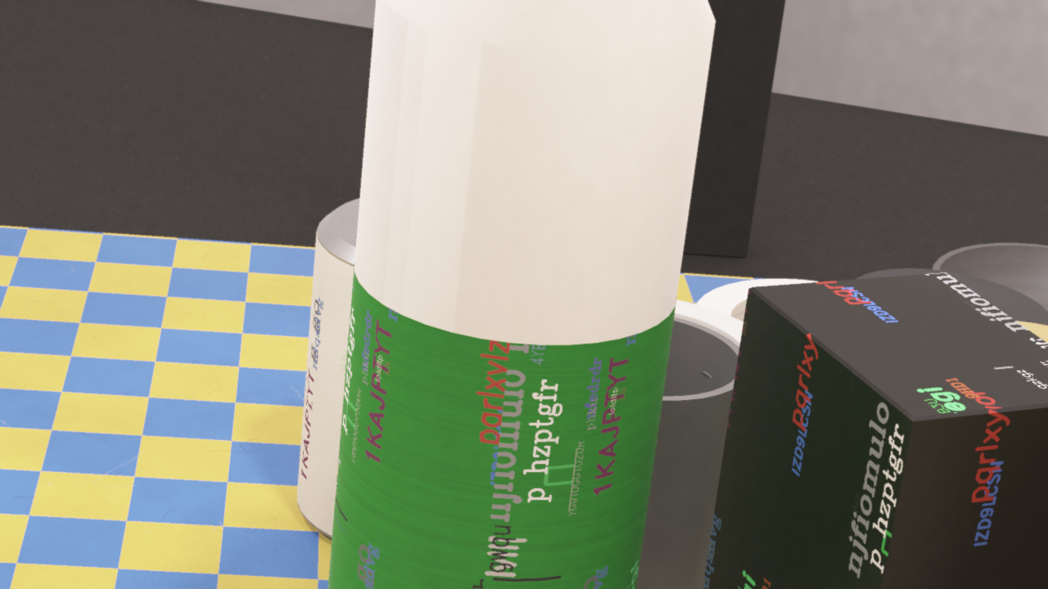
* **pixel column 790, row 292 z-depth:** 25.1 inches
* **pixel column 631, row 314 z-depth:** 23.4 inches
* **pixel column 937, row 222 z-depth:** 148.5 inches
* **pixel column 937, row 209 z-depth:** 150.8 inches
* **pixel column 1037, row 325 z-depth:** 28.5 inches
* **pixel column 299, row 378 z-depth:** 36.2 inches
